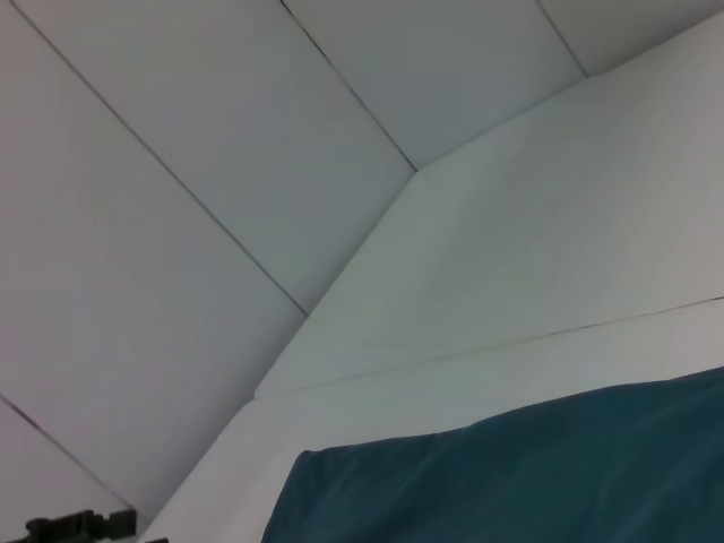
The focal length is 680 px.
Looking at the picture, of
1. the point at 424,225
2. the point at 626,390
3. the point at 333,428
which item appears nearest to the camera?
the point at 626,390

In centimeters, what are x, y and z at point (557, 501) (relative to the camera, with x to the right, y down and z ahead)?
(11.6, 13.9, 42.5)

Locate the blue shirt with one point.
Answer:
(509,476)

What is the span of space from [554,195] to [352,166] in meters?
0.55

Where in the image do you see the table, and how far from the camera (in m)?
(543,260), 0.704 m

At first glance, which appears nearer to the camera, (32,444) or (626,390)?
(626,390)

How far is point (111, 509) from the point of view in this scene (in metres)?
0.96

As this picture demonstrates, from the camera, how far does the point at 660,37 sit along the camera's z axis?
103.3 cm

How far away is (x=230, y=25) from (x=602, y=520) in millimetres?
1034

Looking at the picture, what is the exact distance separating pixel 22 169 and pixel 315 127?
501 millimetres

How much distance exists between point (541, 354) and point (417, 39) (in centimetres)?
78.8

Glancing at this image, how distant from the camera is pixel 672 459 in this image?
0.38 metres

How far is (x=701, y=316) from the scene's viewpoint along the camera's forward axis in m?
0.47

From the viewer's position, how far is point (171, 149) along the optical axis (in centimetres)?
106.9

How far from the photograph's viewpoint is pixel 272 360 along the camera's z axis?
3.688 ft

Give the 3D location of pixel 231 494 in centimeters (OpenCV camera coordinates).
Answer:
(-16.3, 26.0, 81.6)

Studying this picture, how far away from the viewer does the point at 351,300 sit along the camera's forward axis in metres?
1.06

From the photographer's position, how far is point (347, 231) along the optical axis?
4.117ft
